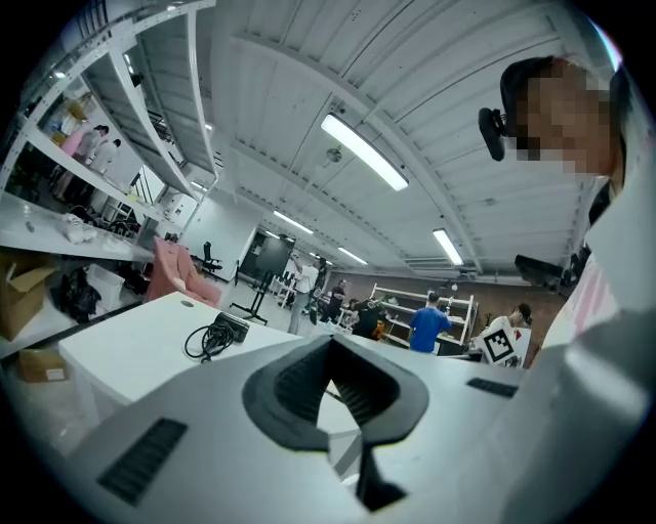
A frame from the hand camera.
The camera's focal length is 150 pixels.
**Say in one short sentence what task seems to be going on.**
No clear task is under way; the gripper seems to be idle in a busy workshop while people work around it.

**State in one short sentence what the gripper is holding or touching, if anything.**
The gripper doesn't appear to be holding anything.

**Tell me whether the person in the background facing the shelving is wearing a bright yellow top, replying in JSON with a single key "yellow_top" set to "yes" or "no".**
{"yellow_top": "no"}

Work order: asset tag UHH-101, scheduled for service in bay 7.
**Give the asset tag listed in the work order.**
UHH-101

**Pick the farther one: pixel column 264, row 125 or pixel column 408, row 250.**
pixel column 408, row 250

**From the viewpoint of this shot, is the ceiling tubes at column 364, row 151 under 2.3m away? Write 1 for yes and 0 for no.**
1

